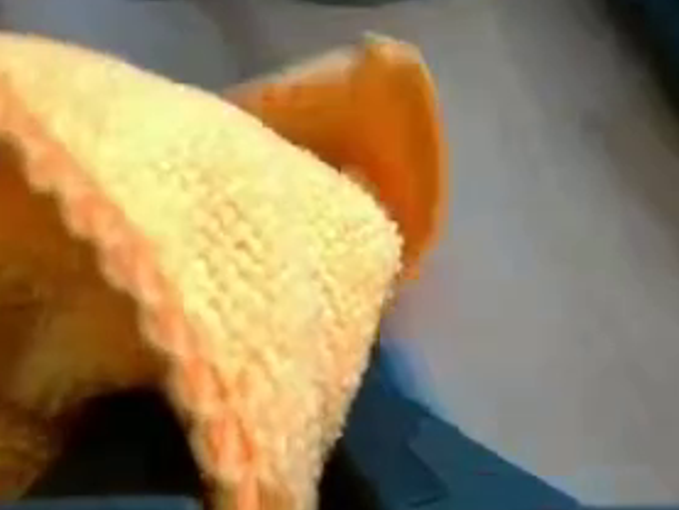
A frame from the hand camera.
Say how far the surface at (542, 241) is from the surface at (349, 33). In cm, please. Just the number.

6.0

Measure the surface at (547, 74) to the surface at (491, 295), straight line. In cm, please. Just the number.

4.9

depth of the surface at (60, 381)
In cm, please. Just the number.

7.2

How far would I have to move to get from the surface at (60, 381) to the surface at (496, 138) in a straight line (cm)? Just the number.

10.0

